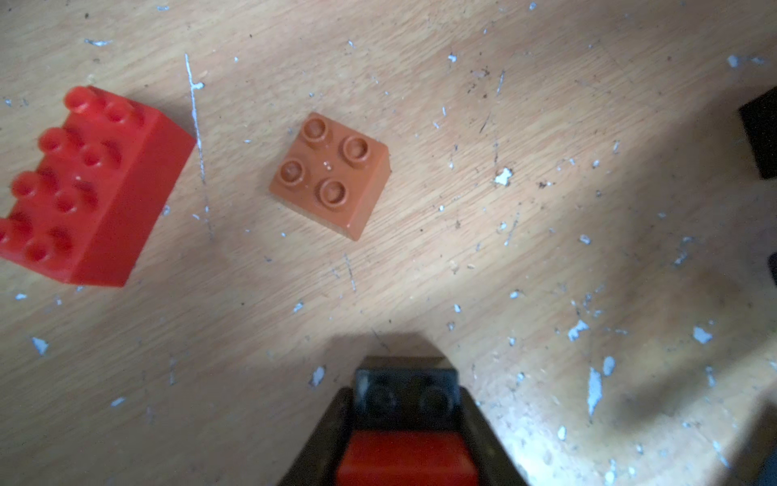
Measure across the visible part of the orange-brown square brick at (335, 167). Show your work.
Physical span ≈ 3.1 cm
Edges: (310, 218), (354, 130)
Span in pixels = √((354 - 310)² + (218 - 130)²) = 98 px
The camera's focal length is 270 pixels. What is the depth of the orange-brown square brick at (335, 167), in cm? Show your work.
Distance from the camera = focal length · physical span / span in pixels = 270 · 3.1 / 98 = 8.5 cm
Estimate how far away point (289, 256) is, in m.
0.11
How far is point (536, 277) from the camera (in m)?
0.10
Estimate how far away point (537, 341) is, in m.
0.10
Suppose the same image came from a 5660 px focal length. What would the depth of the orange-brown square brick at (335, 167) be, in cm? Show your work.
Distance from the camera = focal length · physical span / span in pixels = 5660 · 3.1 / 98 = 179.0 cm
